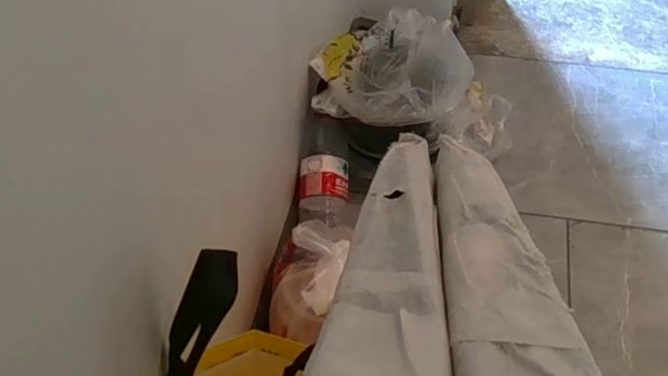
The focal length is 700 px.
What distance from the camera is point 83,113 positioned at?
0.401 m

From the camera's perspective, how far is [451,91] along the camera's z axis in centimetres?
89.7

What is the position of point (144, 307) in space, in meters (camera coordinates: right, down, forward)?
(-0.138, 0.087, 0.515)

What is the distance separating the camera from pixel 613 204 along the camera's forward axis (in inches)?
39.48

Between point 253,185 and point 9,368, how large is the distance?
415 millimetres

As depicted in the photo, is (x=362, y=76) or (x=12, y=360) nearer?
(x=12, y=360)

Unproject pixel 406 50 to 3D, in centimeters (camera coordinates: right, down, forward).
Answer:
(9.9, -18.7, 95.3)

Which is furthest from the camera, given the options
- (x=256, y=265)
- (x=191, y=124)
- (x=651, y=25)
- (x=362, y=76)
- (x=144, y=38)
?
(x=651, y=25)

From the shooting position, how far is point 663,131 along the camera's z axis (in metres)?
1.101

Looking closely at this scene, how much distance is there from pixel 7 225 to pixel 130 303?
6.23 inches

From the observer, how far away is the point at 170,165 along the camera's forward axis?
0.528 metres

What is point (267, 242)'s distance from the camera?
84.1 cm

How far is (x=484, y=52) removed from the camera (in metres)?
1.268

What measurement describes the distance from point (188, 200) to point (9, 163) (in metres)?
0.239

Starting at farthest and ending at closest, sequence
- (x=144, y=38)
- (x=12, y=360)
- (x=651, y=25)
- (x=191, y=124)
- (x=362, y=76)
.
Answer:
1. (x=651, y=25)
2. (x=362, y=76)
3. (x=191, y=124)
4. (x=144, y=38)
5. (x=12, y=360)

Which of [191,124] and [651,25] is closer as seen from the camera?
[191,124]

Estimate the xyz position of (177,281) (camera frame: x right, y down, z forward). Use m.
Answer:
(-0.126, 0.076, 0.570)

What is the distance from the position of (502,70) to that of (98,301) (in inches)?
36.87

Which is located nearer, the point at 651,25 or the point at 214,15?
the point at 214,15

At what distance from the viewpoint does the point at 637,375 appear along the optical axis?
32.05 inches

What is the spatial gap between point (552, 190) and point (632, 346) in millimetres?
267

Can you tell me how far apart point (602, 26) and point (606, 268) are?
59.0 cm

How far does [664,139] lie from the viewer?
1.089 m
